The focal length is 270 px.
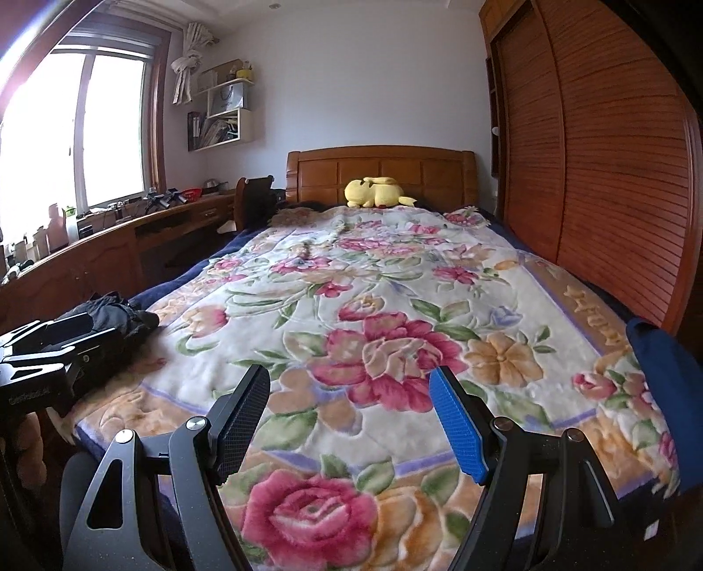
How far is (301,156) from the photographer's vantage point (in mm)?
1868

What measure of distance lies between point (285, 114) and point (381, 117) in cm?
76.4

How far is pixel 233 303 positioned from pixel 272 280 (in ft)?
0.539

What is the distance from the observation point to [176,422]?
12.13 inches

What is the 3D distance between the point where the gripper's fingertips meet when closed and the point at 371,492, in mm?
184

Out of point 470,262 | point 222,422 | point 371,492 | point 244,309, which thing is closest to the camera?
point 222,422

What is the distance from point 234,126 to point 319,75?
0.787 m

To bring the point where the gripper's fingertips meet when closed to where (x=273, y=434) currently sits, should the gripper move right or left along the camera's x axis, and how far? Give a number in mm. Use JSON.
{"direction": "left", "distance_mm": 97}

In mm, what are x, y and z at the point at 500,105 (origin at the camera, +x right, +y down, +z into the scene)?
(942, -1208, 1159)

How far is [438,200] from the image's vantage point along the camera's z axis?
177.1 centimetres

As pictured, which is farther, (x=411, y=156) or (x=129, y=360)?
(x=411, y=156)

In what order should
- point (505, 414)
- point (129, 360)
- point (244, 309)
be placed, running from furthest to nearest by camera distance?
1. point (244, 309)
2. point (129, 360)
3. point (505, 414)

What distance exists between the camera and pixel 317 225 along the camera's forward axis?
152.2cm

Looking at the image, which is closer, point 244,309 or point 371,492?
point 371,492

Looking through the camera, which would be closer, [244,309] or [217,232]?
[244,309]

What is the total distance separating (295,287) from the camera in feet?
2.417

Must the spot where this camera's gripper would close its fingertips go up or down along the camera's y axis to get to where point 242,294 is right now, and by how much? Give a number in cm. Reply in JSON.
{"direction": "up", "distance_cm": 5.5}

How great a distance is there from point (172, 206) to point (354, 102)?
4.942 feet

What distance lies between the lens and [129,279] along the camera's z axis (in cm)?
105.6

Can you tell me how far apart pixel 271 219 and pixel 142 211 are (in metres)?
0.921

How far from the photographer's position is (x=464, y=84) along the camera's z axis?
1440 millimetres

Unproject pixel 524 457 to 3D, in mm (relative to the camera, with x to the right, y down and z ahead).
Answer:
(51, 46, 57)

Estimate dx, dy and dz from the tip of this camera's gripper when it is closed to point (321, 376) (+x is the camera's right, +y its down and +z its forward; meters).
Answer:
(-0.042, 0.083, 0.290)

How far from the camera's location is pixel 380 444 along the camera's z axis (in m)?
0.295

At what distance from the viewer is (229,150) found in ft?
6.425

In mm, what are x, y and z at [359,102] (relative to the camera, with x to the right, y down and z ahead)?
(88, -1502, 1665)

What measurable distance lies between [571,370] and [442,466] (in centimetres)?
30.0
